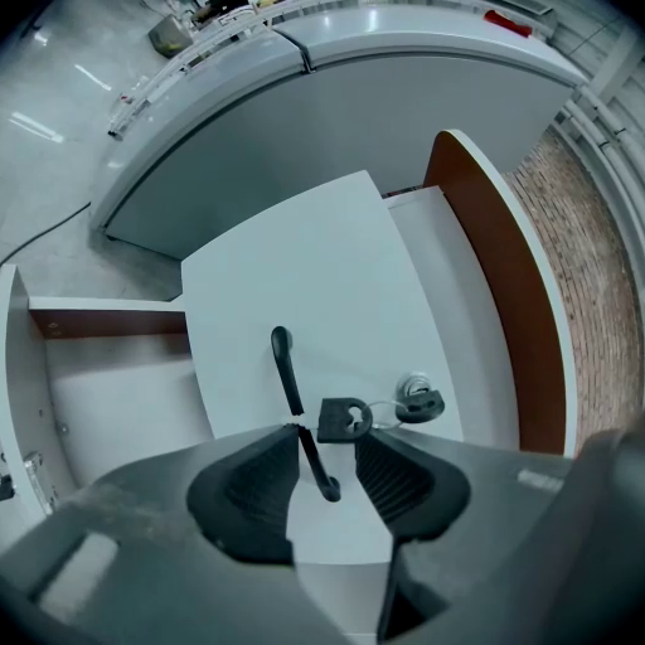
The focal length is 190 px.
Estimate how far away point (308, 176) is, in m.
0.46
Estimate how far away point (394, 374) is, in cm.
9.8
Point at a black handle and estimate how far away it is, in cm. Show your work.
Pixel: (281, 336)
Edge pixels: (279, 326), (293, 413)
Size in pixels = √((293 - 279)² + (413 - 326)²) = 88 px
Physical size ≈ 4.9 cm
Distance = focal length × physical size / size in pixels = 190 × 4.9 / 88 = 10.6 cm
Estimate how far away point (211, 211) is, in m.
0.46
